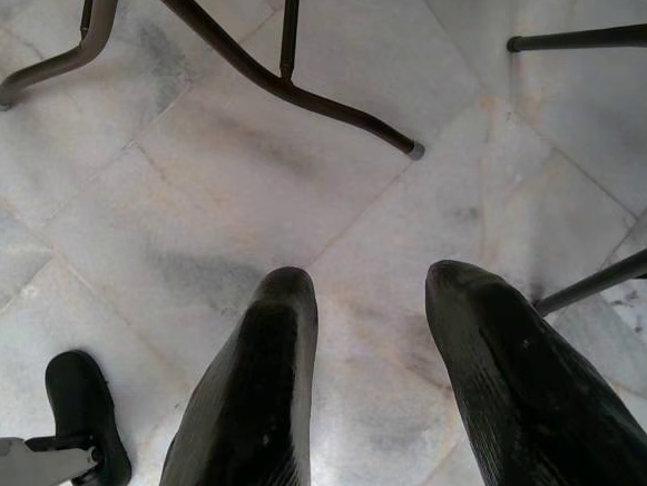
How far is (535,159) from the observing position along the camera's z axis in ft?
2.283

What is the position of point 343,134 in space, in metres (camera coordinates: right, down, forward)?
(0.031, -0.167, 0.681)

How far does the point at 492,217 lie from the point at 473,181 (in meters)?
0.063

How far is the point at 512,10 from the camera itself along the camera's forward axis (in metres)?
0.737

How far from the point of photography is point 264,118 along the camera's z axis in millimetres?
677

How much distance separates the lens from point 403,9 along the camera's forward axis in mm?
723

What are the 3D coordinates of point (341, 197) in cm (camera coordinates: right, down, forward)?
(2.7, -6.8, 66.7)

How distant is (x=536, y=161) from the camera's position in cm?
69.6

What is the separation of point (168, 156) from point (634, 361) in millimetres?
762

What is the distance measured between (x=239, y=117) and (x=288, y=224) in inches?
7.12

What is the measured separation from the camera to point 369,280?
65.2 cm

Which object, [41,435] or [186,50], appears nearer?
[41,435]

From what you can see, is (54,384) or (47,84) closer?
(54,384)

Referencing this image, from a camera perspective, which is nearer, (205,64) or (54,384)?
(54,384)

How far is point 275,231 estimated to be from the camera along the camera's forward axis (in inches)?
25.83

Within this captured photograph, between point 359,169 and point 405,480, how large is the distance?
17.61 inches

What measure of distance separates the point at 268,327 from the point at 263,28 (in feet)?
2.374

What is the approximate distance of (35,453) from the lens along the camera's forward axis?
46.1cm

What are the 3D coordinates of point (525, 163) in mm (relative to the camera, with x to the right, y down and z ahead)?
(317, -125, 693)

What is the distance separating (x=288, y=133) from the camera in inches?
26.62

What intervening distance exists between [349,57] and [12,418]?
709 millimetres
